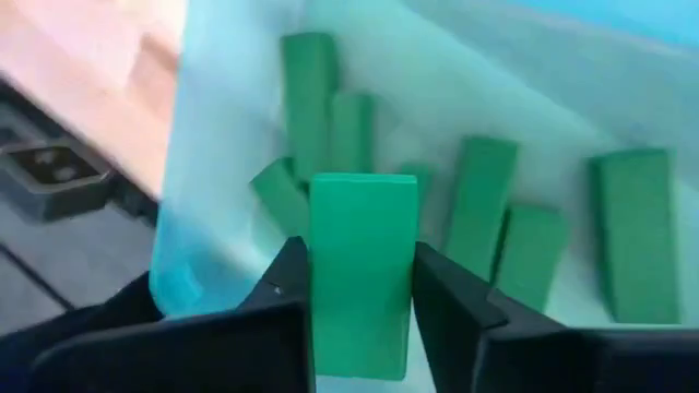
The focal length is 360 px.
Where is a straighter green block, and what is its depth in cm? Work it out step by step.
Pixel: (309, 52)
Edge pixels: (285, 108), (329, 106)
Size in pixels = sqrt((329 - 285)**2 + (108 - 106)**2) = 44 px
True size ~ 2.4 cm
Depth = focal length * true size / size in pixels = 360 * 2.4 / 44 = 19.6 cm
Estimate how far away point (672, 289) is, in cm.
15.1
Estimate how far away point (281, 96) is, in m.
0.200
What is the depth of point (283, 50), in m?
0.183
